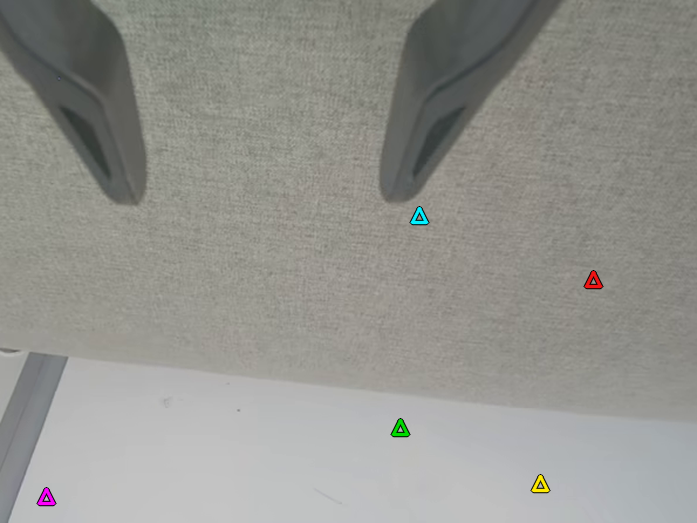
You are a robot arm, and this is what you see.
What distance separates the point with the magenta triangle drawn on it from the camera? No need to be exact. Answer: 447 mm
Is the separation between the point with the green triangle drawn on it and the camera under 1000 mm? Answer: yes
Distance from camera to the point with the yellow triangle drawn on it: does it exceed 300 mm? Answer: yes
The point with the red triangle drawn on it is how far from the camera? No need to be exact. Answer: 243 mm
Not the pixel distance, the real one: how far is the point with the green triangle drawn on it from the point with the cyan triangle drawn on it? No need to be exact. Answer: 338 mm
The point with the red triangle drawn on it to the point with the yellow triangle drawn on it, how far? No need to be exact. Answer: 312 mm
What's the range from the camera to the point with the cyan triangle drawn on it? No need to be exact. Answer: 218 mm
